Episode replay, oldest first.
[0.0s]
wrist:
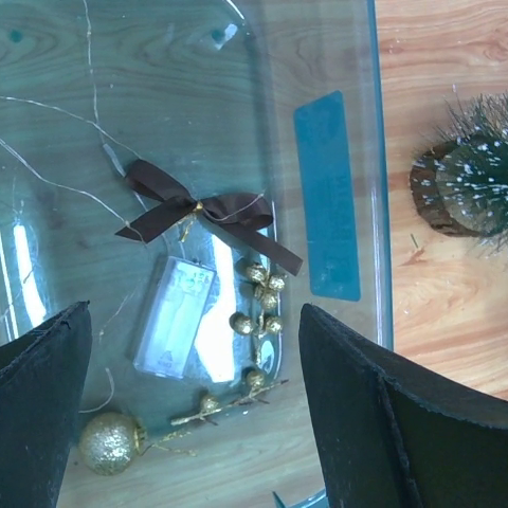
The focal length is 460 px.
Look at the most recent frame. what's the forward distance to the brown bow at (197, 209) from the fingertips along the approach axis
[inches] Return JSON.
{"value_in": 5.2}

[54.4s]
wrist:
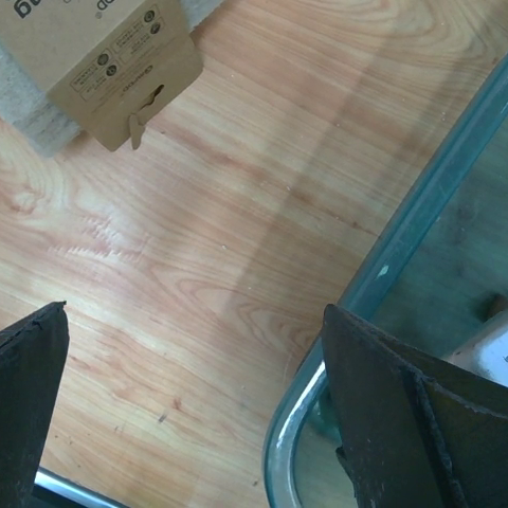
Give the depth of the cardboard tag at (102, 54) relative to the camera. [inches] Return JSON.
{"value_in": 8.1}

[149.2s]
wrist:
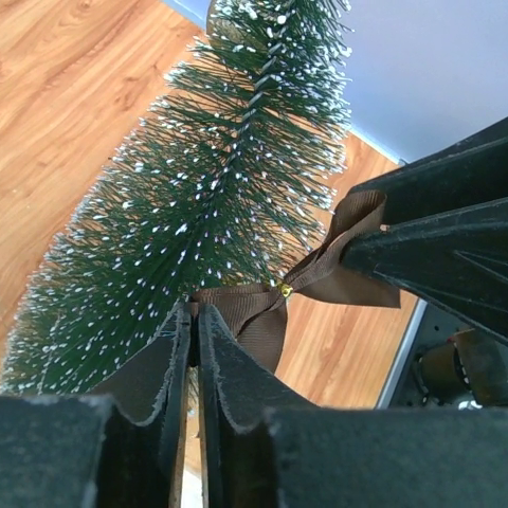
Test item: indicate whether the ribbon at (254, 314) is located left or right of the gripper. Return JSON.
{"value": "right"}

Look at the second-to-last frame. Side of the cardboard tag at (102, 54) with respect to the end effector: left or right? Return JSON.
{"value": "left"}

